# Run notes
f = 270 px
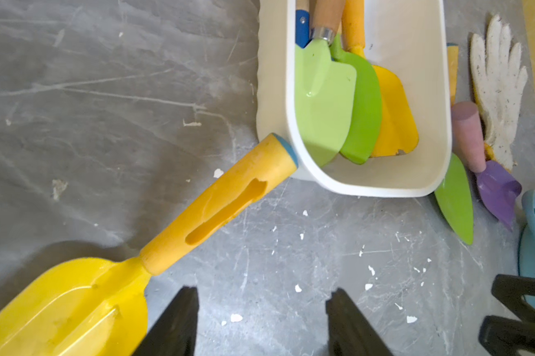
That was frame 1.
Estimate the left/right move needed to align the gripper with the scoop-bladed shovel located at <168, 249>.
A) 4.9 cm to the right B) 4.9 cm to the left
B
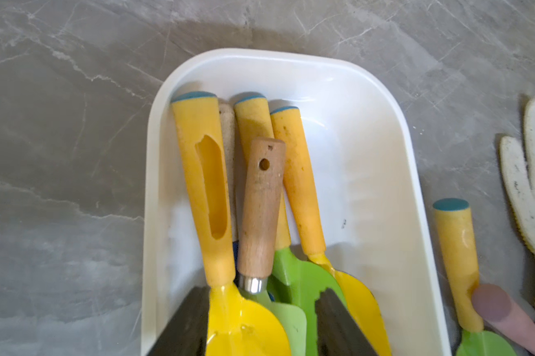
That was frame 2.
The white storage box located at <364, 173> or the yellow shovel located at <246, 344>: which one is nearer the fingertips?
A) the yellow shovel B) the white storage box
A
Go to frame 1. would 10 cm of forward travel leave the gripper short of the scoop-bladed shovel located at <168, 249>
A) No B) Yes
A
